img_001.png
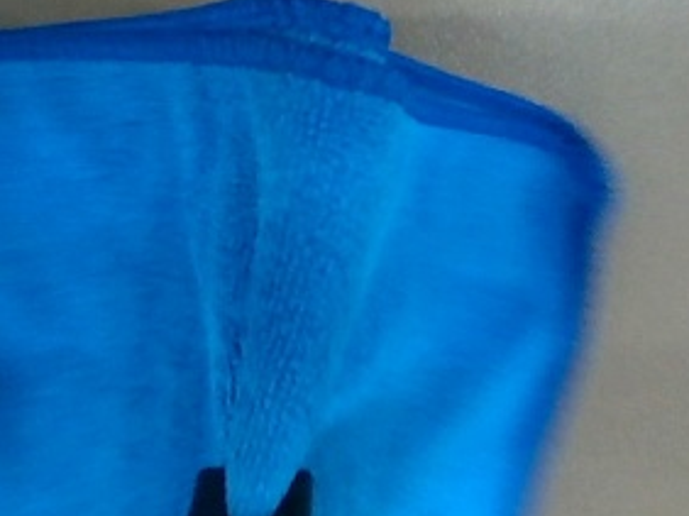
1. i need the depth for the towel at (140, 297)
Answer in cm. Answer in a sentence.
The z-distance from the camera to the towel at (140, 297) is 18.6 cm.
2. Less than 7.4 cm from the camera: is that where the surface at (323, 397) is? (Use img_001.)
No
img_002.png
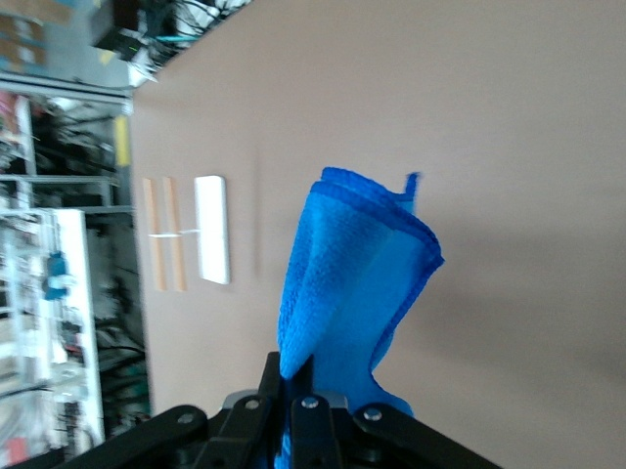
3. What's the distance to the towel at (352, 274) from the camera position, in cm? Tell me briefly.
The camera depth at the towel at (352, 274) is 13.7 cm.
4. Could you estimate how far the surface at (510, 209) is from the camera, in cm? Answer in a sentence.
Looking through the camera, the surface at (510, 209) is about 39.2 cm away.
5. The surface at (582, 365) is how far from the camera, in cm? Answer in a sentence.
From the viewpoint of this photo, the surface at (582, 365) is 35.3 cm away.
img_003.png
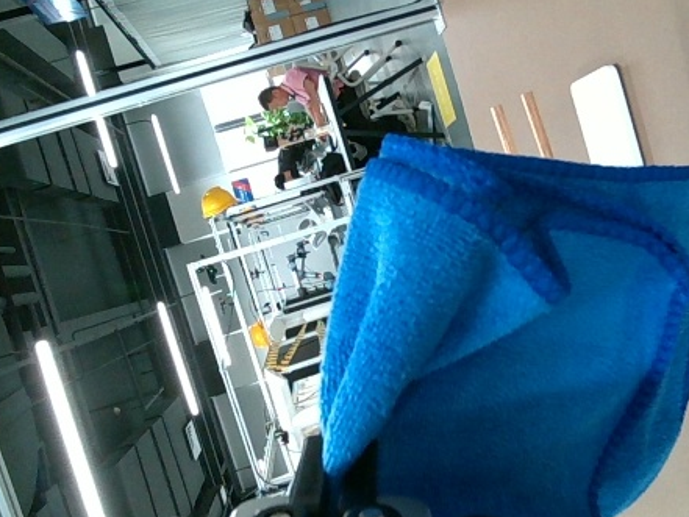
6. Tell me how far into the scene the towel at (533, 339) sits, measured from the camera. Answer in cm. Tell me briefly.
The depth of the towel at (533, 339) is 15.0 cm.
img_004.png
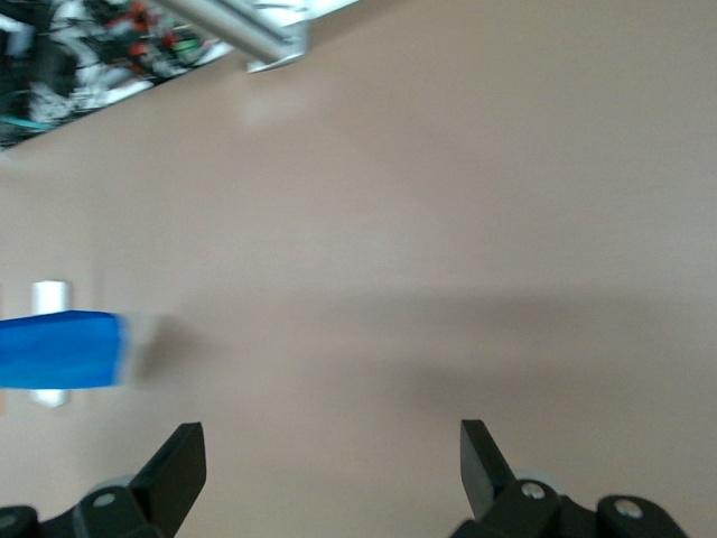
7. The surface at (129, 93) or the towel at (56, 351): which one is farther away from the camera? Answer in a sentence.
Looking at the surface at (129, 93) and the towel at (56, 351), the one further back is the surface at (129, 93).
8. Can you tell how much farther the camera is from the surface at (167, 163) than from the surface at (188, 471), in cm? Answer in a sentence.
The distance from the camera to the surface at (167, 163) exceeds that to the surface at (188, 471) by 51.5 cm.
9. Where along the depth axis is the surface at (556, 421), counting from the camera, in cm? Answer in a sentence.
Along the camera's viewing axis, the surface at (556, 421) is 33.2 cm out.
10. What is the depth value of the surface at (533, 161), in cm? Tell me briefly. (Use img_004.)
The surface at (533, 161) is at a depth of 34.6 cm.
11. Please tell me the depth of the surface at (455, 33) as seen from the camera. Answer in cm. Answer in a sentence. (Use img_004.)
Measured from the camera, the surface at (455, 33) is 38.8 cm away.
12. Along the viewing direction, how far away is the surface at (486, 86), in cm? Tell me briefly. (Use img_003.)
The camera depth at the surface at (486, 86) is 114.8 cm.
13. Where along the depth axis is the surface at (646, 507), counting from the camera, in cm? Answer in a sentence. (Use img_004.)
The distance between the lens and the surface at (646, 507) is 9.3 cm.
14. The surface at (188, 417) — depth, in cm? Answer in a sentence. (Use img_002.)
From where the picture was taken, the surface at (188, 417) is about 10.9 cm away.
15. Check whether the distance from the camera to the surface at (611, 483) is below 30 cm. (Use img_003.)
Yes
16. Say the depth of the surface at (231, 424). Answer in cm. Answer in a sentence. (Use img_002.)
The distance between the lens and the surface at (231, 424) is 10.6 cm.
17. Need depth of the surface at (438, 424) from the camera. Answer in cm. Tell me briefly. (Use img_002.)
The surface at (438, 424) sits 47.4 cm from the camera.
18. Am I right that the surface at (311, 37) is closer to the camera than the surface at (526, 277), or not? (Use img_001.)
Yes
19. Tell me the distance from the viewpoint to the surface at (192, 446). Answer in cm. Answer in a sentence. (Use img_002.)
The estimated depth of the surface at (192, 446) from the camera is 10.5 cm.
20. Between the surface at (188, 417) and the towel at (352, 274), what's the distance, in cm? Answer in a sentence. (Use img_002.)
Measured point to point, the surface at (188, 417) and the towel at (352, 274) are 7.0 cm apart.
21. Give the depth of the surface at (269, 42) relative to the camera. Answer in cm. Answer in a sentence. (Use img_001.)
The range from the camera to the surface at (269, 42) is 16.6 cm.
